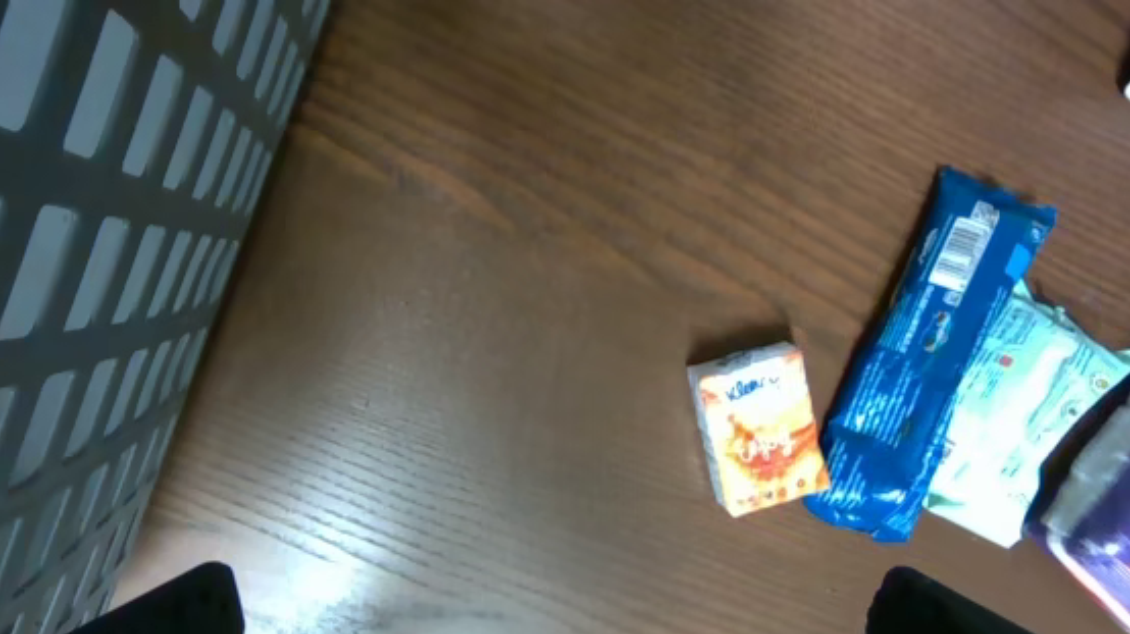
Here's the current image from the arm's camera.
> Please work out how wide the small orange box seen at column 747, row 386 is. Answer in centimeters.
5 centimeters wide.
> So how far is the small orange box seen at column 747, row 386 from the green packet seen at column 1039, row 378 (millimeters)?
The distance is about 150 millimeters.
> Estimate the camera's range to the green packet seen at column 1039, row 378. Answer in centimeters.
The camera is 33 centimeters from the green packet seen at column 1039, row 378.
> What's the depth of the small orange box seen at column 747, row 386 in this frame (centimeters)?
About 31 centimeters from the camera.
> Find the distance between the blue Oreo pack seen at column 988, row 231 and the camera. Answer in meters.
Approximately 0.32 meters.
